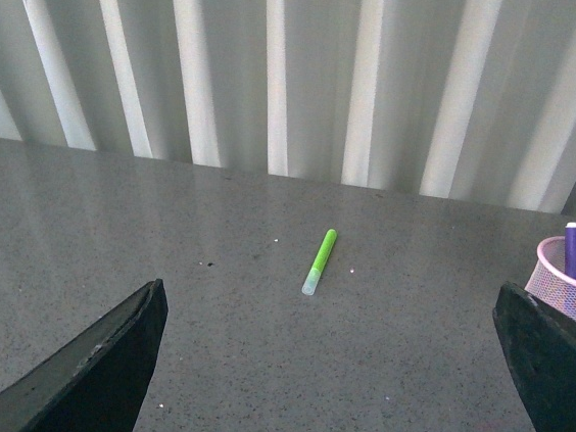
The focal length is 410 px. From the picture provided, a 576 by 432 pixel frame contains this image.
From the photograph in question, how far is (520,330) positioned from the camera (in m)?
0.090

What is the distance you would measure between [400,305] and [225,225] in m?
0.287

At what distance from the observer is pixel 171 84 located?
2.506 feet

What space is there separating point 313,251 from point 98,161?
498 mm

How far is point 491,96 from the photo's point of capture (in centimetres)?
62.3

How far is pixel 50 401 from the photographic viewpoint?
0.201 feet

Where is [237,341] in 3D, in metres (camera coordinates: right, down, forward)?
(-0.054, 0.135, 0.439)

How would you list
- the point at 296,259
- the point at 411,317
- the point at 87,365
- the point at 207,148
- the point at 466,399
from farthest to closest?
the point at 207,148
the point at 296,259
the point at 411,317
the point at 466,399
the point at 87,365

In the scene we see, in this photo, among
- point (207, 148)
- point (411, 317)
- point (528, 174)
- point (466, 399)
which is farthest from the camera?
point (207, 148)

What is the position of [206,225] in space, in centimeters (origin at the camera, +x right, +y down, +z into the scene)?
(-12.5, 1.4, 62.9)

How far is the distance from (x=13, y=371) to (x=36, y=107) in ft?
2.124

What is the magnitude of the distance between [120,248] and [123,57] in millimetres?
354

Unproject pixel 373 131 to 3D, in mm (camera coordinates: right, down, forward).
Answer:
(141, -140, 672)

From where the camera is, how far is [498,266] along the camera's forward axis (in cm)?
56.6

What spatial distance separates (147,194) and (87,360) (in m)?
0.670

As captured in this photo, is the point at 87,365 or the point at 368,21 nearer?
the point at 87,365

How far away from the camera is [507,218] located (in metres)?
0.678

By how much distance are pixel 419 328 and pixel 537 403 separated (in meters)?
0.400

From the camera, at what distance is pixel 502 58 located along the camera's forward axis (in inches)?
23.19

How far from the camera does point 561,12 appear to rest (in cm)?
55.1

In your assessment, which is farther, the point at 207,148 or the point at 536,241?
the point at 207,148

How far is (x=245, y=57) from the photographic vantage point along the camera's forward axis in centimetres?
69.5

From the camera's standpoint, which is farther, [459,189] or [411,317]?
[459,189]
